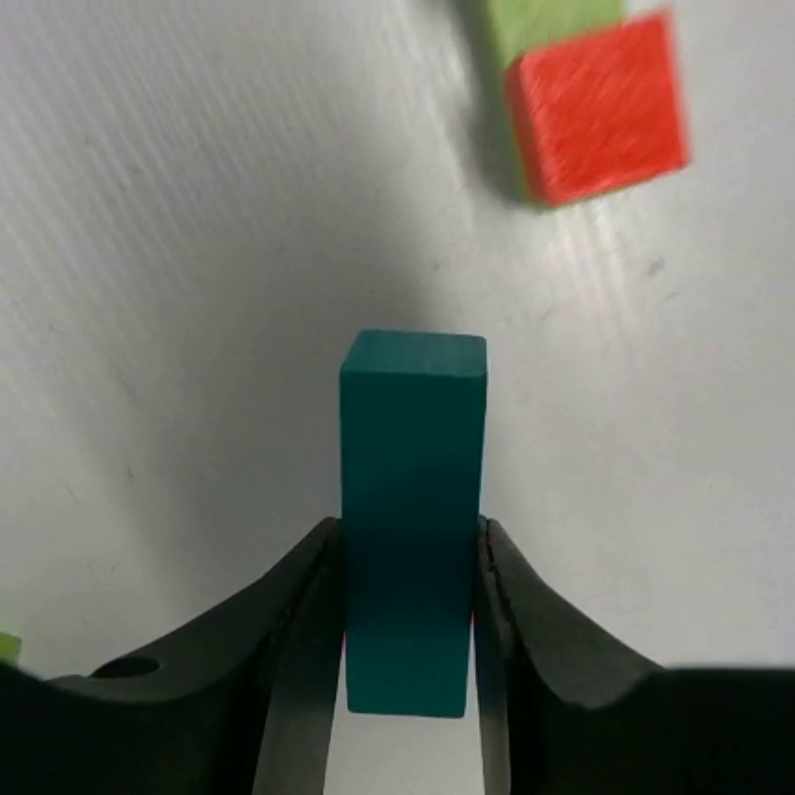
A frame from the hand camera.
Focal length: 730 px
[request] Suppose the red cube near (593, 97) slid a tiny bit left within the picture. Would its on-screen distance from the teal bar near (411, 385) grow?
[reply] no
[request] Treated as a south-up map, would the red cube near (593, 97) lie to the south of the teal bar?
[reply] yes
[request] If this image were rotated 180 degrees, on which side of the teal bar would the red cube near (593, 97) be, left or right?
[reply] left
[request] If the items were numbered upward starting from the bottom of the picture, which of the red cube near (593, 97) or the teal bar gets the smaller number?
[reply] the teal bar
